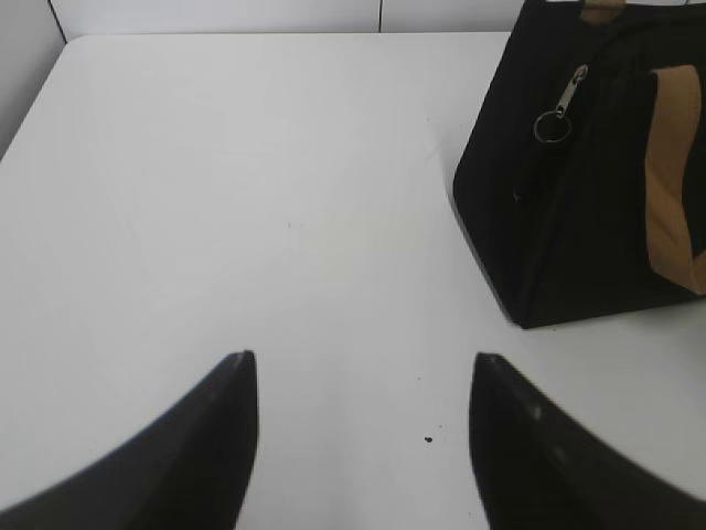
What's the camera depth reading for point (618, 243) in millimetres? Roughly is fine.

The camera is 370 millimetres from point (618, 243).

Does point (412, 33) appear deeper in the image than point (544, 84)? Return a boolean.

true

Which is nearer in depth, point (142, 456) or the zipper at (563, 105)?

Point (142, 456).

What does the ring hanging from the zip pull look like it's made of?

It looks like metal.

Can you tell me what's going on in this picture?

A black bag-like item with tan straps sits on a mostly bare white surface, with two dark gripper fingers reaching in from the bottom edge.

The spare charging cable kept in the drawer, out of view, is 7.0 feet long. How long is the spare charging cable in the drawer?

7.0 feet

